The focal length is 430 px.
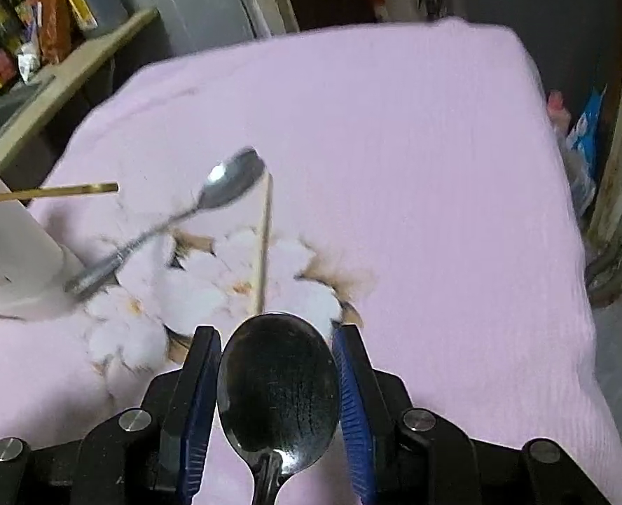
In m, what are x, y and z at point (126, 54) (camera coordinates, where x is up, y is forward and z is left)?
(0.446, 0.835, 0.411)

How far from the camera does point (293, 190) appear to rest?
0.290 m

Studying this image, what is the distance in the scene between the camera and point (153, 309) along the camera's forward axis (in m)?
0.249

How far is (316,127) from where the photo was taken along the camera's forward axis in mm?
324

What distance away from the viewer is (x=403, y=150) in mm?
289

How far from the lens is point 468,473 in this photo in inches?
2.60

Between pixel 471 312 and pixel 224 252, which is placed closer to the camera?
pixel 471 312

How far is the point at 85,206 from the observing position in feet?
1.113

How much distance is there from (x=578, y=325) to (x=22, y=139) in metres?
0.668

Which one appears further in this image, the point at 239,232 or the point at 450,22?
the point at 450,22

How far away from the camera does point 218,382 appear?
0.362 ft

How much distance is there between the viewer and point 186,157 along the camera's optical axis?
0.339 m

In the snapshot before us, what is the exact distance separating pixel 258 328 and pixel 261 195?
19.6 cm

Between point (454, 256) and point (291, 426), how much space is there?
156 mm

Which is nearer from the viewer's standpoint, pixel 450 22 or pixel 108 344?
pixel 108 344

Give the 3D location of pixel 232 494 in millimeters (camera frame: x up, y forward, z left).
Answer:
(-110, 171, 33)

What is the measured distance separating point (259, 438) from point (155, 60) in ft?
3.070

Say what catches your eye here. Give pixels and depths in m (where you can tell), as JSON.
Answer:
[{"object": "gold spoon", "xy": [15, 192]}, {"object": "dark spoon", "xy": [276, 387], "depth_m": 0.104}]
